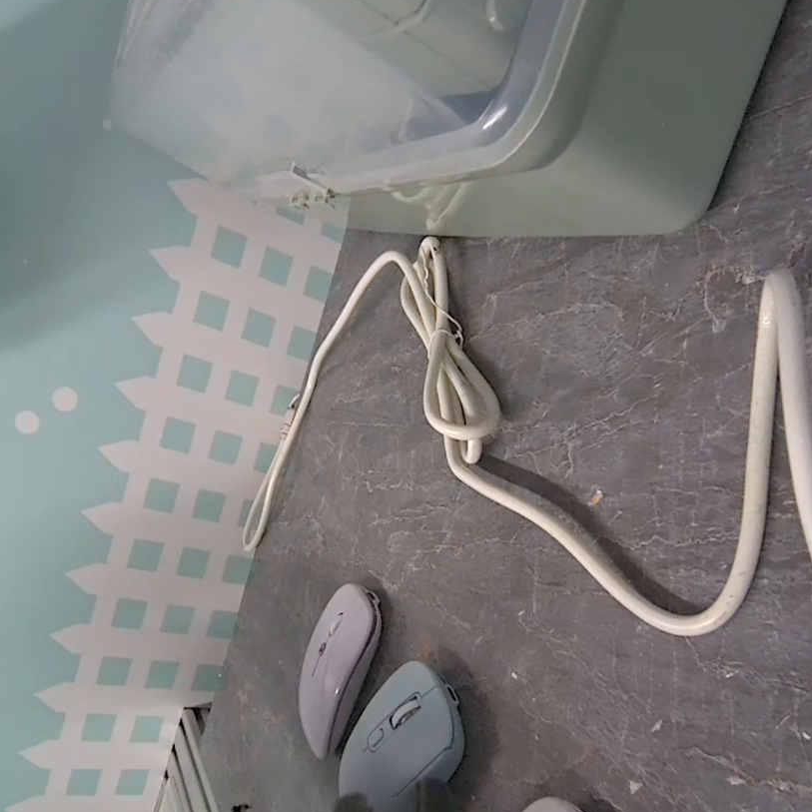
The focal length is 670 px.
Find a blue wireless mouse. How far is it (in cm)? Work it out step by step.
Position in the image: (408, 737)
Endpoints: (356, 726), (441, 781)
Size in pixels = √((441 − 356)² + (781 − 726)²) = 101 px
Real size ≈ 5.5 cm
Depth = focal length × real size ÷ size in pixels = 670 × 5.5 ÷ 101 = 36.5 cm
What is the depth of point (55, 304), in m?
0.603
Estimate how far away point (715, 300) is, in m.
0.277
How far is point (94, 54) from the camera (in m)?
0.574
